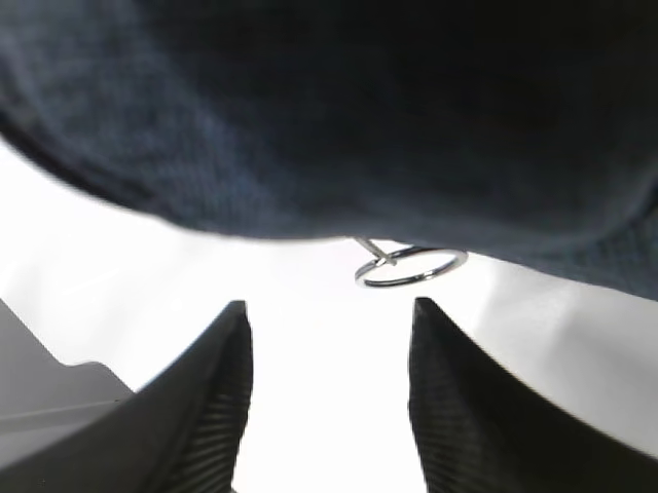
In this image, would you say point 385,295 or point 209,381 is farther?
point 385,295

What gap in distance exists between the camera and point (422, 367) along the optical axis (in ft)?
0.342

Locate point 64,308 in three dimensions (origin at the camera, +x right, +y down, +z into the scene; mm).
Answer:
(-194, 59, 371)

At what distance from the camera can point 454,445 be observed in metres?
0.083

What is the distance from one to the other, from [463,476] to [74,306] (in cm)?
35.0

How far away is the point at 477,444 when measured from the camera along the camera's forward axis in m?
0.070

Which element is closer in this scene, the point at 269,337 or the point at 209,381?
the point at 209,381

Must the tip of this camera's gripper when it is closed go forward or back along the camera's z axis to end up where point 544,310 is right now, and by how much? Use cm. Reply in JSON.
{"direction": "forward", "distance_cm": 4.4}

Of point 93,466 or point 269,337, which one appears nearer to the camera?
point 93,466

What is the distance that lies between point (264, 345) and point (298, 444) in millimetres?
46

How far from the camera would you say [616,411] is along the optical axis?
150 mm

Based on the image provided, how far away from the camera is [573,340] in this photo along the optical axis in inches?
6.27

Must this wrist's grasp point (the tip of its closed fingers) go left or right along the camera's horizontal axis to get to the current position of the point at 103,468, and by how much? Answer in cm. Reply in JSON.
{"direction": "left", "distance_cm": 2.6}

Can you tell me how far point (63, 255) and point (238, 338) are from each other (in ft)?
1.086

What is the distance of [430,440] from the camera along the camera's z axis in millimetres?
101

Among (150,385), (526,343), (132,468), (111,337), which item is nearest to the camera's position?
(132,468)

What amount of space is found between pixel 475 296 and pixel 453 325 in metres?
0.081

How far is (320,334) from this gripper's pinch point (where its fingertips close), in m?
0.102

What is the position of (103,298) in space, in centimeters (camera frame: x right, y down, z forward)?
(-15.2, 4.7, 34.0)

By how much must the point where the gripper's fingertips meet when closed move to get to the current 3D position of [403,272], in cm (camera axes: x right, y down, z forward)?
(3.0, -0.8, 7.7)

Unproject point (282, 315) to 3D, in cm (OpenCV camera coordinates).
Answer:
(-2.3, 4.1, 23.6)

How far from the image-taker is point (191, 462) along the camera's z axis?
0.075 m

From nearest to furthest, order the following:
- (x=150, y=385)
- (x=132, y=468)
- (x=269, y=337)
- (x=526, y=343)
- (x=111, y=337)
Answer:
(x=132, y=468) < (x=150, y=385) < (x=526, y=343) < (x=269, y=337) < (x=111, y=337)

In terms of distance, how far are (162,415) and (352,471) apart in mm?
151

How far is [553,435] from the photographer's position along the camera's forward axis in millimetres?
67

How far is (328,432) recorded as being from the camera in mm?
213
